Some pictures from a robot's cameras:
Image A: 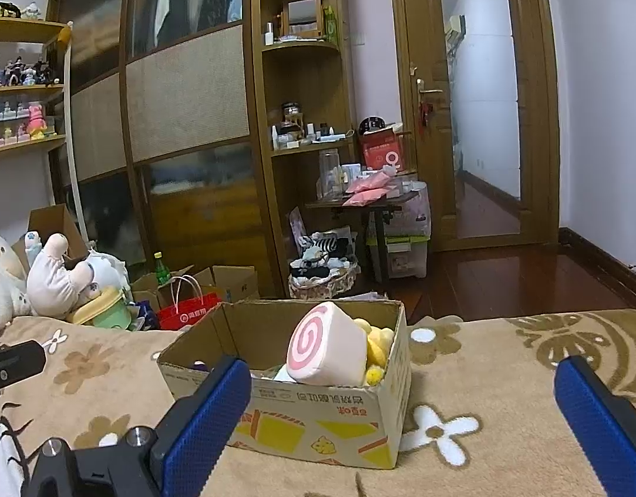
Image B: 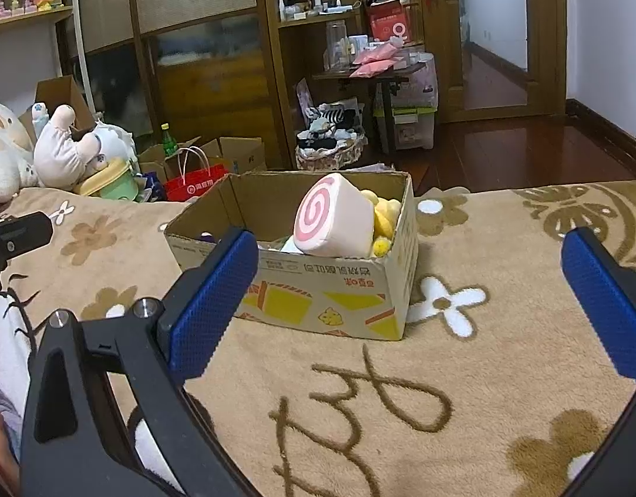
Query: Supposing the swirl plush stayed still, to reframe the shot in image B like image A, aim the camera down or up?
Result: up
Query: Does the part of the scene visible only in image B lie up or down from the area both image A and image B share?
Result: down
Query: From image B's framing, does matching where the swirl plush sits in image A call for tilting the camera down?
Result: no
